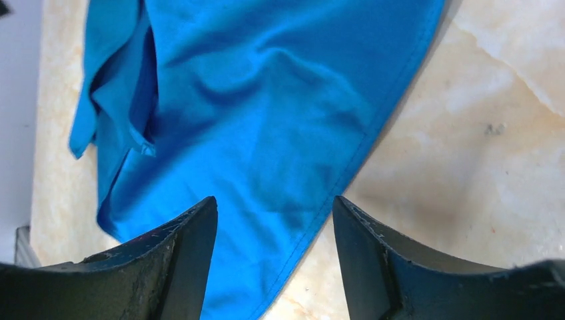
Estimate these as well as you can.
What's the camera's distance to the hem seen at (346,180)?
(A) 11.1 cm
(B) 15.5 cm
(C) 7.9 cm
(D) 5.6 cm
(B) 15.5 cm
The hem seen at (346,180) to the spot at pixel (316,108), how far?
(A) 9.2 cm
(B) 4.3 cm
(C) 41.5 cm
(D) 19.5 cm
(B) 4.3 cm
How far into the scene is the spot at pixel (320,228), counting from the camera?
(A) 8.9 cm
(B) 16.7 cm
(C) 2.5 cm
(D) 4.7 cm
(B) 16.7 cm
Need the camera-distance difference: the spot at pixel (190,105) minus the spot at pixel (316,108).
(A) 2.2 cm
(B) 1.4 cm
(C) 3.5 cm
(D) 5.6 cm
(D) 5.6 cm
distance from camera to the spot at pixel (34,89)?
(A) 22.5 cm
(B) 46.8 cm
(B) 46.8 cm
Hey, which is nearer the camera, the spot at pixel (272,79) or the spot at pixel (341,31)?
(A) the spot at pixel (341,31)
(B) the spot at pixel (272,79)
(A) the spot at pixel (341,31)
